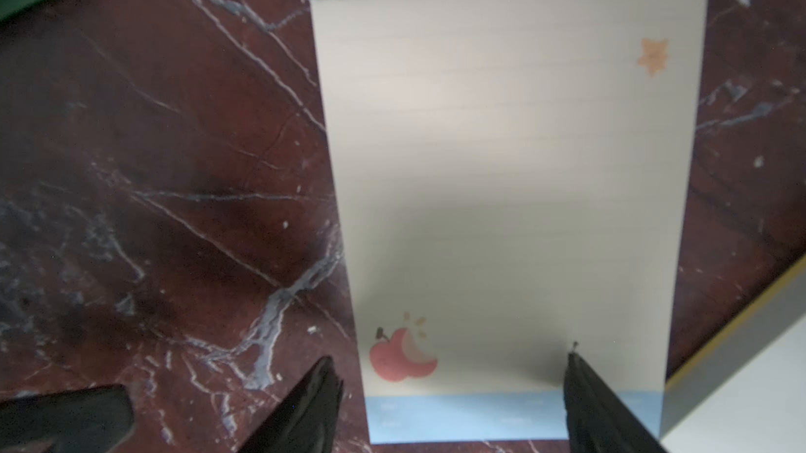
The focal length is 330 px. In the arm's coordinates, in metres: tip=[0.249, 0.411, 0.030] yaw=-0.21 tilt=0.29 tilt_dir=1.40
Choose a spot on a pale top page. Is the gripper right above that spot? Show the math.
Pale top page: pixel (510, 115)
Where the gripper would land: (451, 360)
Offset right in the picture ≈ 0.014 m
Offset up in the picture ≈ 0.068 m
Picture right, in the arm's axes = (cos(yaw), sin(yaw)) = (cos(-0.21), sin(-0.21)) = (0.978, -0.208)
Picture up, in the arm's axes = (-sin(yaw), cos(yaw)) = (0.208, 0.978)
Move = offset right * picture right + offset up * picture up = 0.014 * (0.978, -0.208) + 0.068 * (0.208, 0.978) = (0.028, 0.064) m
Goal = tip + move = (0.249, 0.411) + (0.028, 0.064) = (0.277, 0.475) m
Distance to move = sqrt(0.028^2 + 0.064^2) = 0.070 m
Lined up (within 0.02 m)? 0.070 >= 0.02, so no
